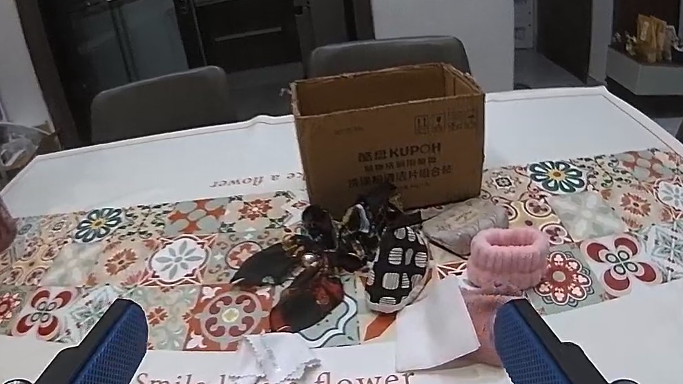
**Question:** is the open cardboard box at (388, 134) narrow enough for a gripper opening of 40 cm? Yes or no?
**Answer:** yes

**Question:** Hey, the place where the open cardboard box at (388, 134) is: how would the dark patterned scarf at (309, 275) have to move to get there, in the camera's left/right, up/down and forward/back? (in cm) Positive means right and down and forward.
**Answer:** (9.2, -15.7, 4.0)

